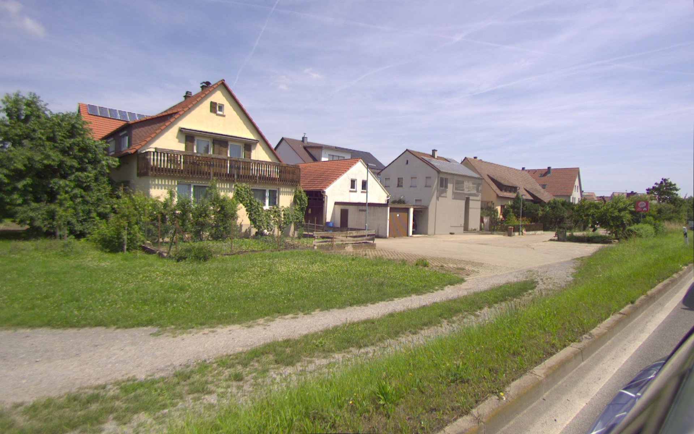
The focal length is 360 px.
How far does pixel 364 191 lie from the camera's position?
33.6 metres

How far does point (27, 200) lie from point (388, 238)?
2048 centimetres

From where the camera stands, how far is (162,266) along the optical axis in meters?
10.5

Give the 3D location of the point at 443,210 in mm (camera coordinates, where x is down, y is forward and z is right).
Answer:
(-265, 41480, 11684)

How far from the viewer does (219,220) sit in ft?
61.6

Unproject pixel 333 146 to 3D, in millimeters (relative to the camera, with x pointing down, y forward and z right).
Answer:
(-9462, 53119, -1288)

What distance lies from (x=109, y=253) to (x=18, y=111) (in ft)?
35.0

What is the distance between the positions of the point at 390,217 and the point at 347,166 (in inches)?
287

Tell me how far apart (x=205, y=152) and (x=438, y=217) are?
94.2 feet

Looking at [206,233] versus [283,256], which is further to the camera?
[206,233]

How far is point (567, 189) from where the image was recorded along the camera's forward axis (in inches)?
2987

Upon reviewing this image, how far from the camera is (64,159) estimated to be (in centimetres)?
1713

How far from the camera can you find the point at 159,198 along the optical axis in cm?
1813

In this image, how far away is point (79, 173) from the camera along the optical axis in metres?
17.2

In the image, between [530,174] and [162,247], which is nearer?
[162,247]

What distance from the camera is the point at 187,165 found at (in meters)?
18.7

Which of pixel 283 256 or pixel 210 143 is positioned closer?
pixel 283 256

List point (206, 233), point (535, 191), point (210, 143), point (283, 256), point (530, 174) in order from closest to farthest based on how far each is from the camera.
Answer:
point (283, 256), point (206, 233), point (210, 143), point (535, 191), point (530, 174)

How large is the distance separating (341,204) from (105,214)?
17.3 m

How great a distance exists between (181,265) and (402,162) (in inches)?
1485

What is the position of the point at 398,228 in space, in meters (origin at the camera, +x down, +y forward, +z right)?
(1.13, 27.81, 4.35)

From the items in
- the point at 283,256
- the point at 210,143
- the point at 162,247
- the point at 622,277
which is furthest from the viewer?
the point at 210,143

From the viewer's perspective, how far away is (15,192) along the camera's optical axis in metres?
16.2
